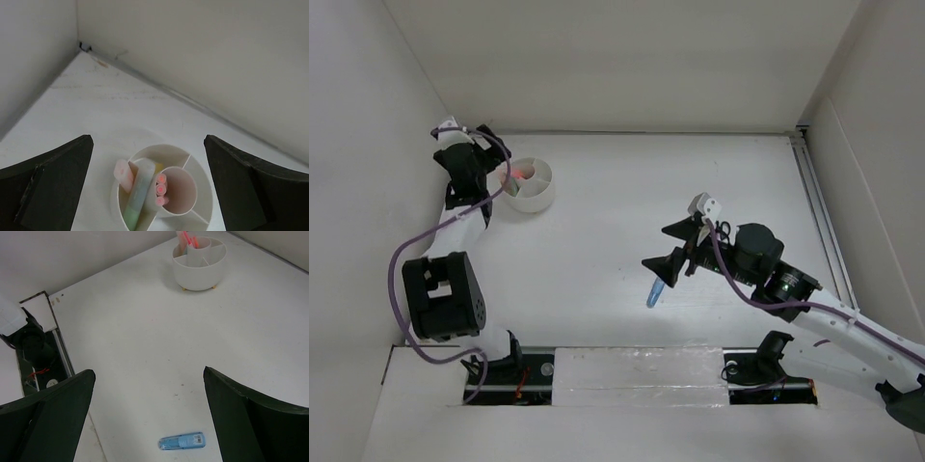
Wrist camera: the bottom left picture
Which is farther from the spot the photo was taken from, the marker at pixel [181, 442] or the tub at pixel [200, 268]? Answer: tub
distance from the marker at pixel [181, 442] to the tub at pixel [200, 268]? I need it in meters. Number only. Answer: 0.40
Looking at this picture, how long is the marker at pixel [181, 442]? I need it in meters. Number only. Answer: 0.09
